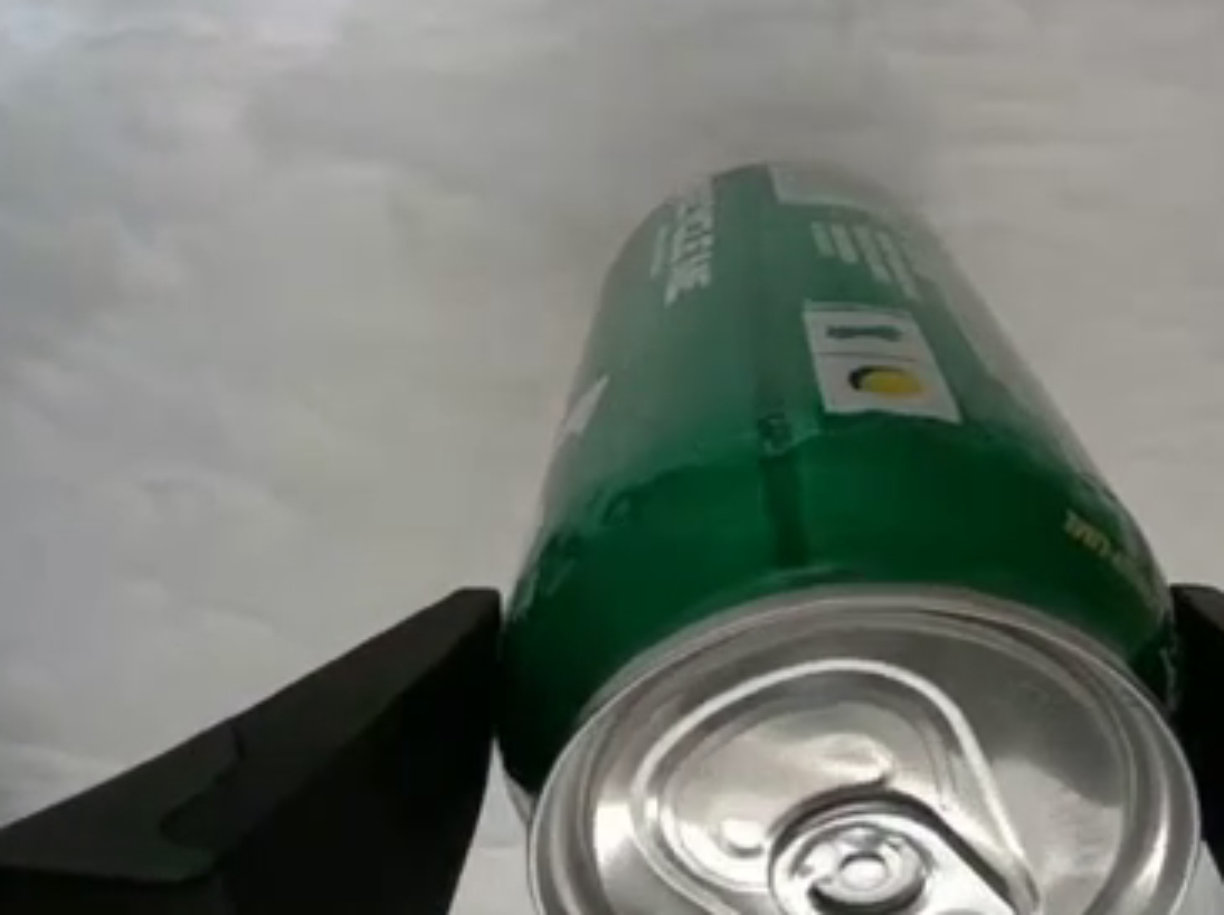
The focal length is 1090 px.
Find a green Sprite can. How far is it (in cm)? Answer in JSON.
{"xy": [843, 755], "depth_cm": 8.0}
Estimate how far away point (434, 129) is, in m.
0.18
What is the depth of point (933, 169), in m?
0.19
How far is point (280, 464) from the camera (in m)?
0.20
